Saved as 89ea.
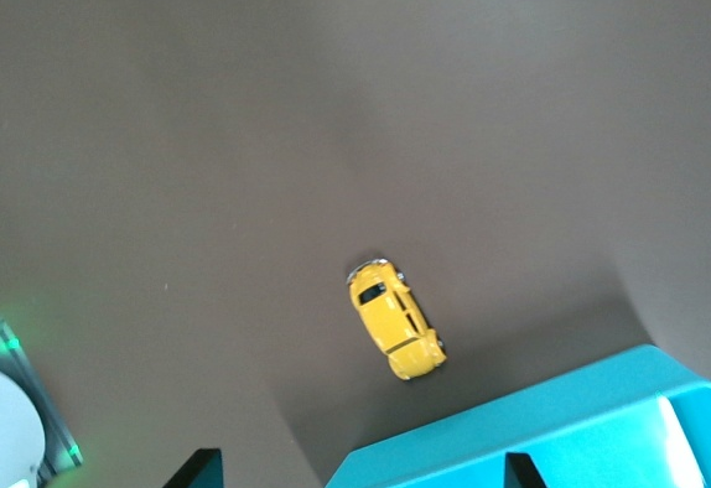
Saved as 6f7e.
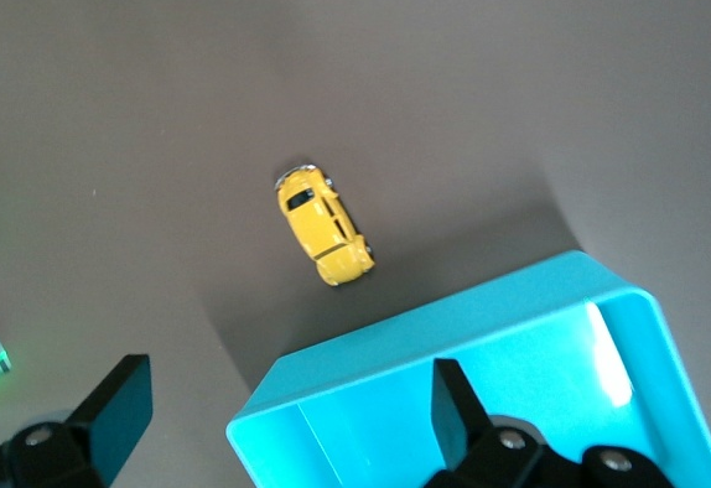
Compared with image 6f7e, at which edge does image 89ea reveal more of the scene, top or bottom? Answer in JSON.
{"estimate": "top"}
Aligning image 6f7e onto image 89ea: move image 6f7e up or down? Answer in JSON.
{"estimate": "down"}
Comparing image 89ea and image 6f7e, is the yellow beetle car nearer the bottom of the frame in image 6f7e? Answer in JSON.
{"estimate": "no"}
